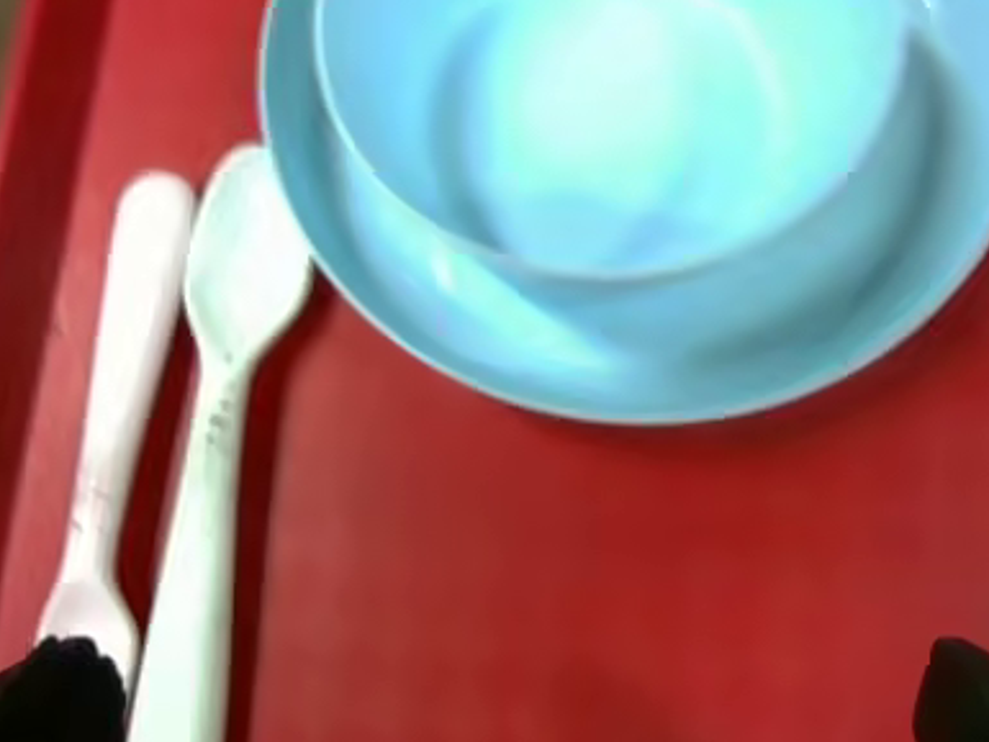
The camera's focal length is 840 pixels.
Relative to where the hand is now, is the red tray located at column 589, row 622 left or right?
Right.
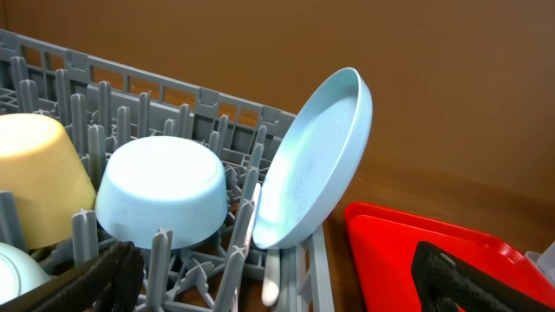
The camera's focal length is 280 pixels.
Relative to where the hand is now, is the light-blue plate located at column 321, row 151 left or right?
Right.
